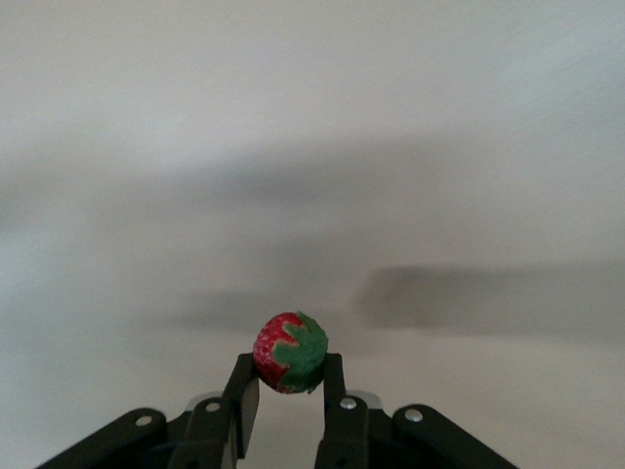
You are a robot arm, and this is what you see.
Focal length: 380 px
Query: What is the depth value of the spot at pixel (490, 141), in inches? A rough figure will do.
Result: About 7 inches
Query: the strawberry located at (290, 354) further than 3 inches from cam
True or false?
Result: True
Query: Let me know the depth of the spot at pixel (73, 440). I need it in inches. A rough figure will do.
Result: About 14 inches
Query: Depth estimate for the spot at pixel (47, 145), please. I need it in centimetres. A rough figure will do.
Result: About 25 centimetres
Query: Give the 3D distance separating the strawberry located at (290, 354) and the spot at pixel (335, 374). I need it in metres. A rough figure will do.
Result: About 0.02 metres
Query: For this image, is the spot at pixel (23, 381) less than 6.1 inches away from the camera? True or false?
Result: False
